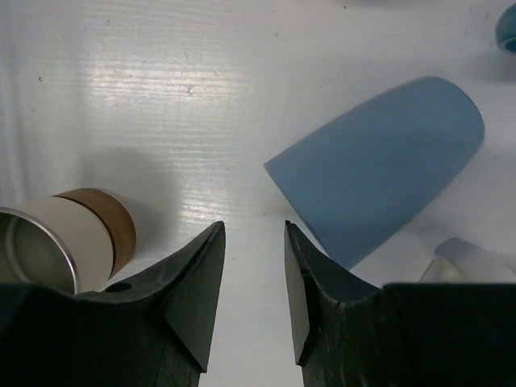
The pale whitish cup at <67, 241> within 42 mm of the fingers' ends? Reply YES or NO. NO
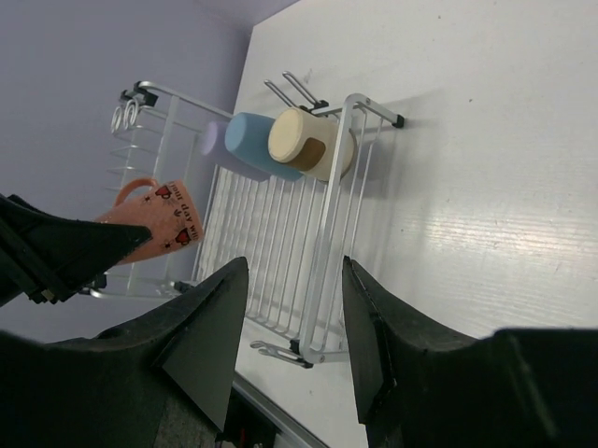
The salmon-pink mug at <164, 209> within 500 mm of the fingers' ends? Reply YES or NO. YES
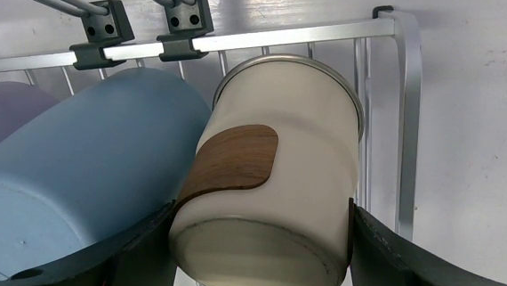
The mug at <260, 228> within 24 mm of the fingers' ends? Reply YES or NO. NO
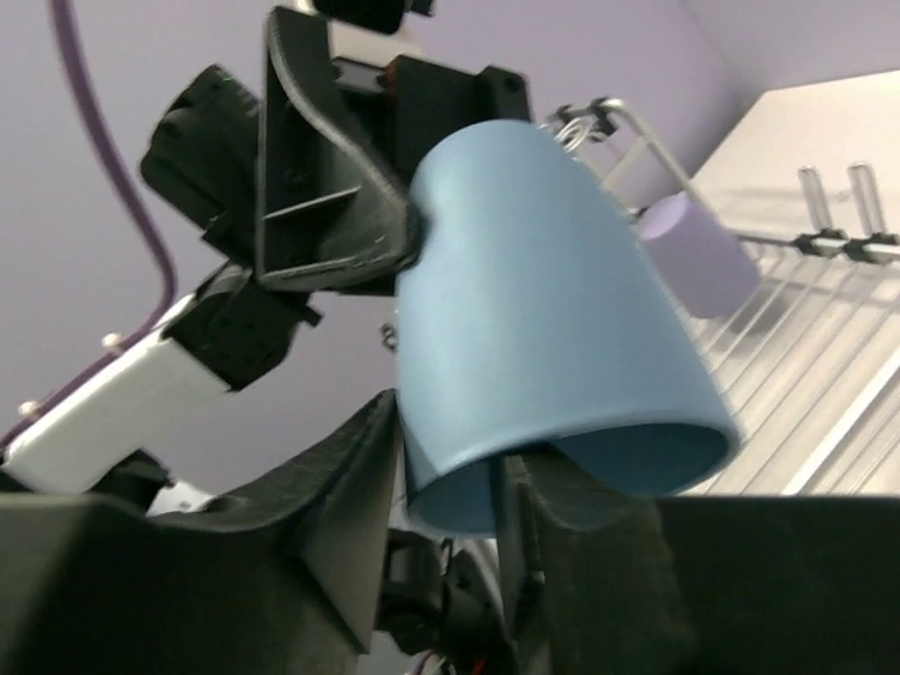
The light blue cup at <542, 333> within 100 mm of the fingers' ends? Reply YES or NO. YES
